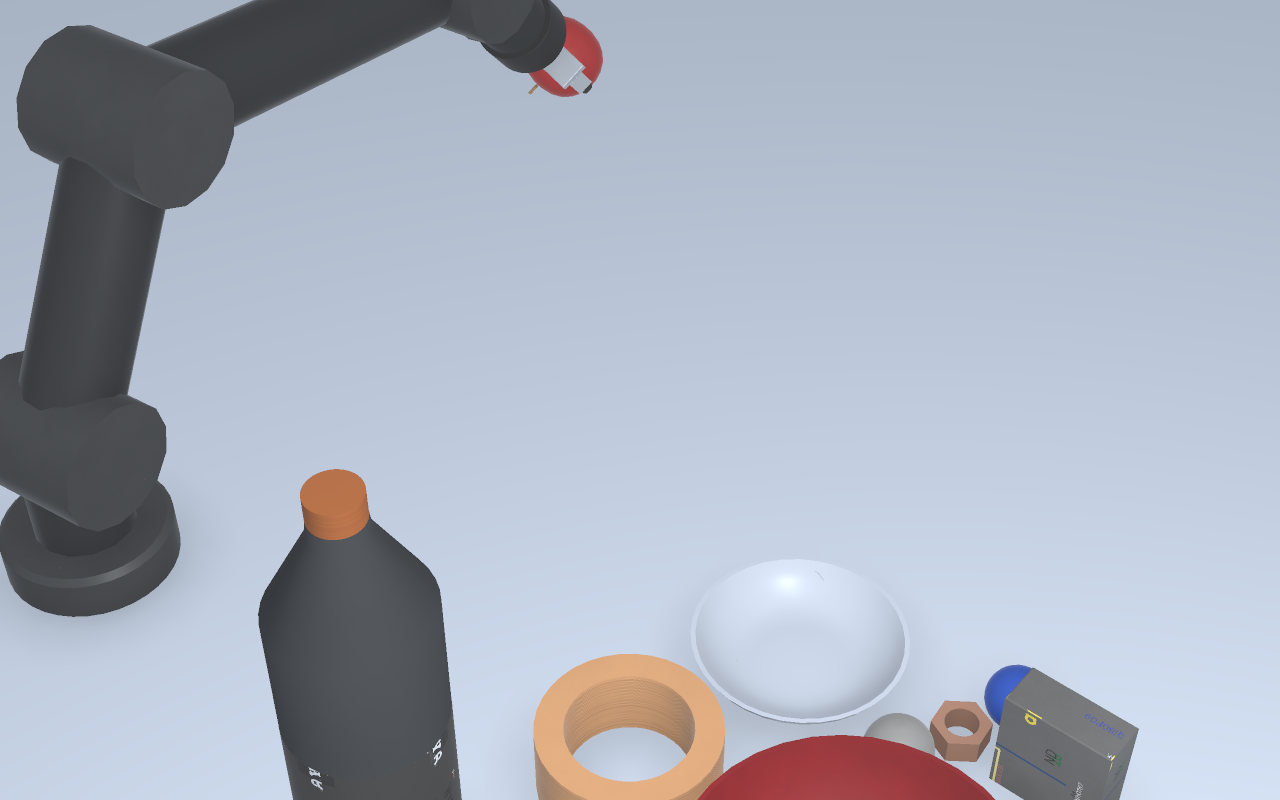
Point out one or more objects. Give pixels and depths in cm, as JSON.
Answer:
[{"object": "bottle", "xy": [358, 657], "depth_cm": 90.1}]

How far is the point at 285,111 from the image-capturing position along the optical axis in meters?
1.664

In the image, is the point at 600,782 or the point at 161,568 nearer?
the point at 600,782

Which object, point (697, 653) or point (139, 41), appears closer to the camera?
point (697, 653)

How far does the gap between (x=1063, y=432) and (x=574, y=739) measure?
43.9 cm

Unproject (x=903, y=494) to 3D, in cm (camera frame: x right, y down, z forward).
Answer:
(18.0, 6.4, 132.1)

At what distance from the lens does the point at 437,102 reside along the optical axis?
1.674 meters

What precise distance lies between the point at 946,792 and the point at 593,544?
0.314 m

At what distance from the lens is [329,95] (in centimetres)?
168.2

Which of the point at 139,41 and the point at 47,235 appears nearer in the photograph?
the point at 47,235

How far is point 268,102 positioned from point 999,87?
0.738m

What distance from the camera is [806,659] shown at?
1.208 m

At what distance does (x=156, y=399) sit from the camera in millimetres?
1391

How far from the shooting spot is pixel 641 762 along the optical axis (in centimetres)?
115.4

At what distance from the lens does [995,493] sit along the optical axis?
132.2 cm

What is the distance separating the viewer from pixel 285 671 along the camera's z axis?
0.915 m

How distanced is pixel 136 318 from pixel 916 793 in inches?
21.29

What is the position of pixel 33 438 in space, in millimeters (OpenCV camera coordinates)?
(-364, 23, 1162)
